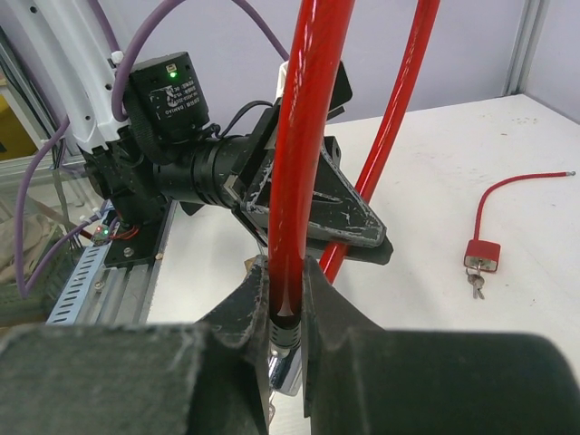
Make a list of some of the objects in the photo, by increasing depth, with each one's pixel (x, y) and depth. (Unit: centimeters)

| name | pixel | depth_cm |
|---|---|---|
| silver key | [477, 282] | 37.7 |
| red padlock | [482, 255] | 38.4 |

